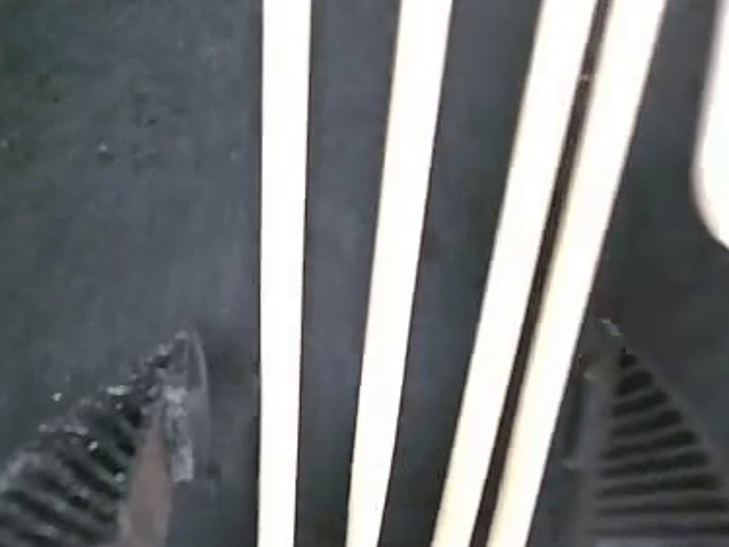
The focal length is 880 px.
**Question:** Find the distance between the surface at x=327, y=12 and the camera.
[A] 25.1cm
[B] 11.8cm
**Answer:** B

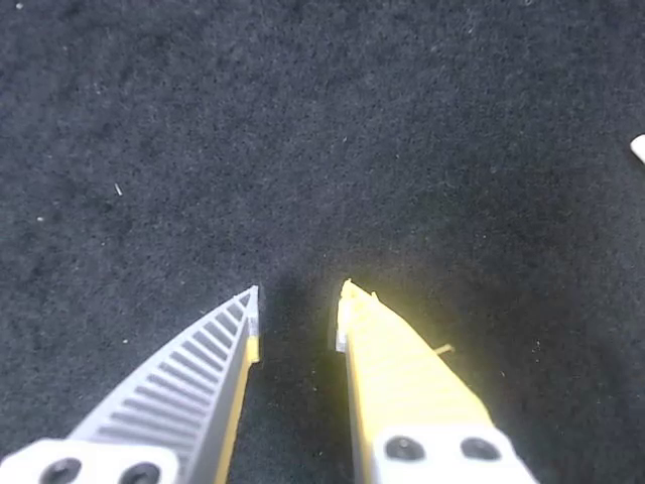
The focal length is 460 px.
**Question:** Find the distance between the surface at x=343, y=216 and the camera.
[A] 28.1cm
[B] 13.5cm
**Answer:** B

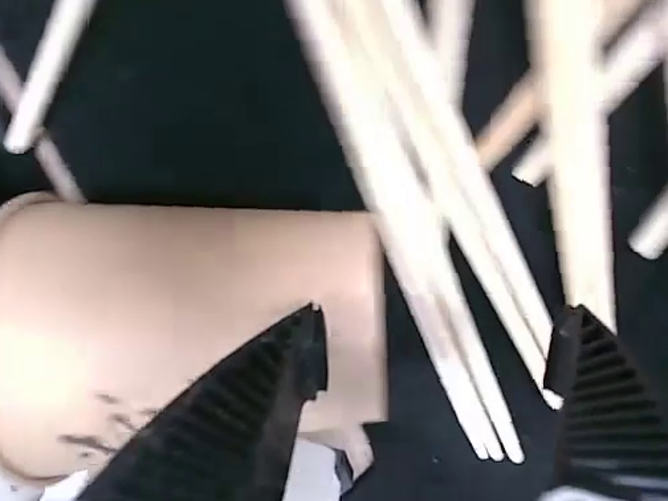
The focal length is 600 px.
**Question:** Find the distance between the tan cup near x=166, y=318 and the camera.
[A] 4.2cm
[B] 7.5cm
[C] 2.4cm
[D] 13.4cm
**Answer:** D

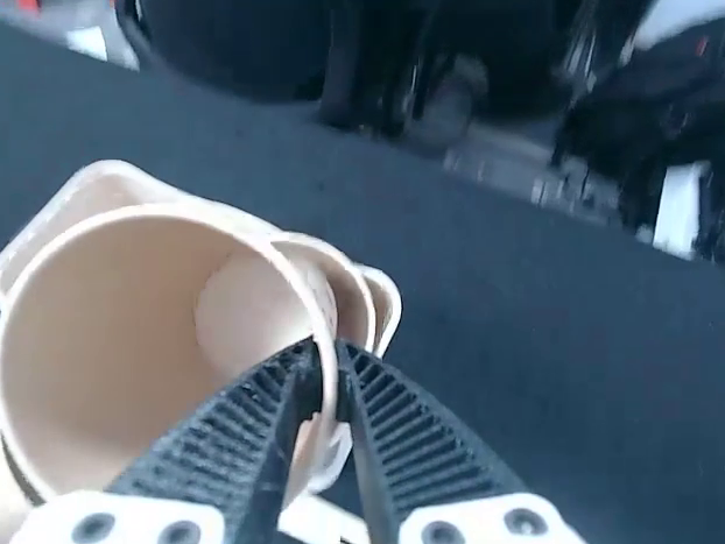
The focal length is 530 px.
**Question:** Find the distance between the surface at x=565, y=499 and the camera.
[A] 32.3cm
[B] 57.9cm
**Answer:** A

